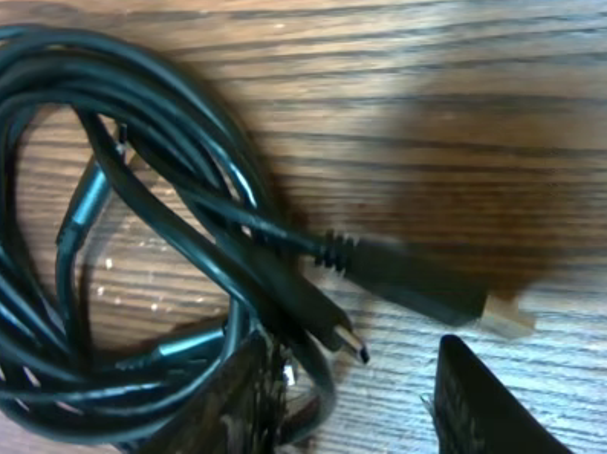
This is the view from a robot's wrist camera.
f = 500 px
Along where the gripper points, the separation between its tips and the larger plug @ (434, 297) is 0.9 inches.
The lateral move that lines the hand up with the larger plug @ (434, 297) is 0.6 inches right.
